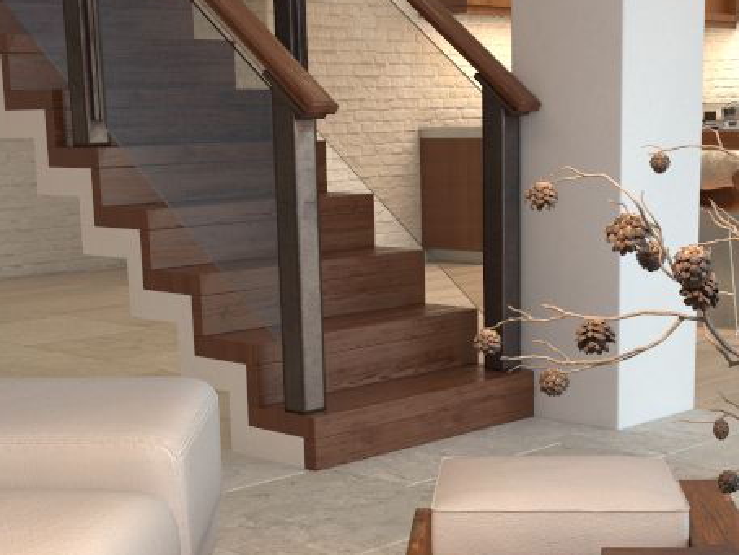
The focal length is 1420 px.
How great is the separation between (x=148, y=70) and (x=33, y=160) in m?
5.35

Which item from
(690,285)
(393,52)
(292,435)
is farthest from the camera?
(393,52)

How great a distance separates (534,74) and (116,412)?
2518 millimetres

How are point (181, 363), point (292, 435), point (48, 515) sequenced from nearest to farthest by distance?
1. point (48, 515)
2. point (292, 435)
3. point (181, 363)

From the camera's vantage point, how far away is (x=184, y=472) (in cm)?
243

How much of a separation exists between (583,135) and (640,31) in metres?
0.36

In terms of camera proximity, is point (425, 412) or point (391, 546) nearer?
point (391, 546)

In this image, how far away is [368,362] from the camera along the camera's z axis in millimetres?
4574

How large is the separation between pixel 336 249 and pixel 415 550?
9.45 ft

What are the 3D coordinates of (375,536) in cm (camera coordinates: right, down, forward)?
(1, 63, 343)

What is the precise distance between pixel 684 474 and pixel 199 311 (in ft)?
5.10

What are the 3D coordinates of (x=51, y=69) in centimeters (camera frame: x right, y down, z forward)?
(-111, -72, 515)

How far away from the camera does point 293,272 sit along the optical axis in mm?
4096

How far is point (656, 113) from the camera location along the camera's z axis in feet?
15.0

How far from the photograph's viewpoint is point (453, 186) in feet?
16.0

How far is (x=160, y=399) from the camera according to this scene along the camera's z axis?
2590 millimetres

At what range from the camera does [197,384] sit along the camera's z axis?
2694mm

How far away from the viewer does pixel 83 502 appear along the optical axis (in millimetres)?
2175

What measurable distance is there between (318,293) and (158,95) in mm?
879

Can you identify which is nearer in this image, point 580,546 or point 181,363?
point 580,546

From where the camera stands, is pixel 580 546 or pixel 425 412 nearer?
pixel 580 546

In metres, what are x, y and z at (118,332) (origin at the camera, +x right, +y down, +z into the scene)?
(-1.22, 0.28, 6.97)

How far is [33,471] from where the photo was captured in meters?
2.41
